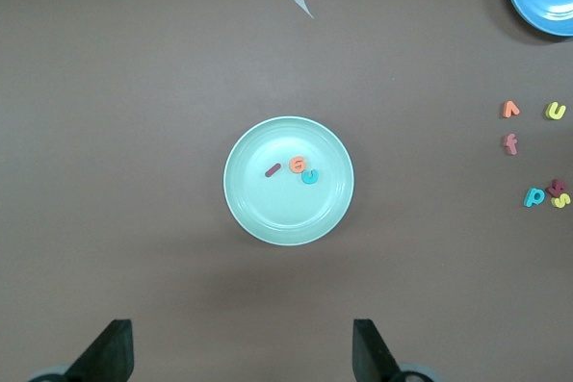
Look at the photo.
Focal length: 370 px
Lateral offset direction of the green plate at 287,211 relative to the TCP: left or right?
right

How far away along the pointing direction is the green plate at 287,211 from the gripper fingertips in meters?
0.424

